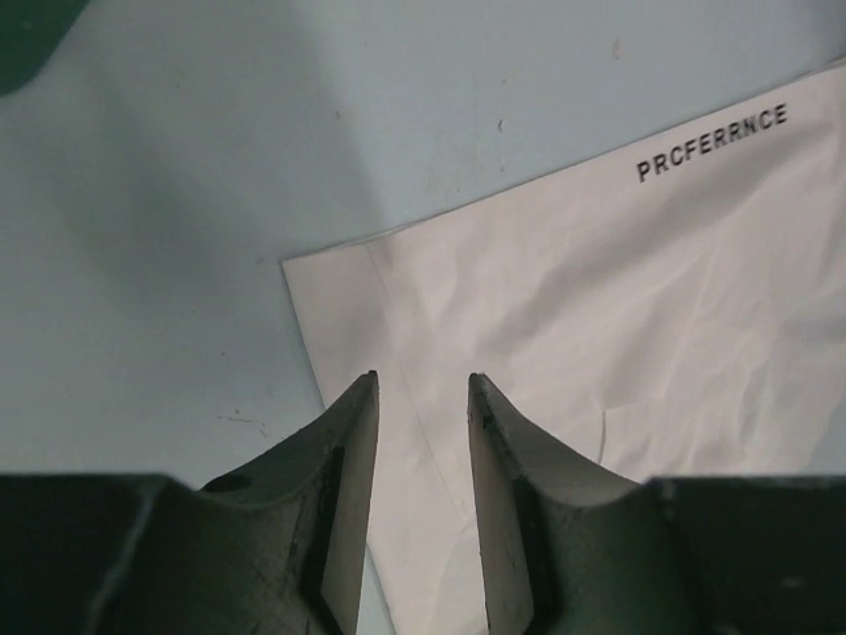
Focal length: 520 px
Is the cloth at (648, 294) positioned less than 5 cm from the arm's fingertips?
no

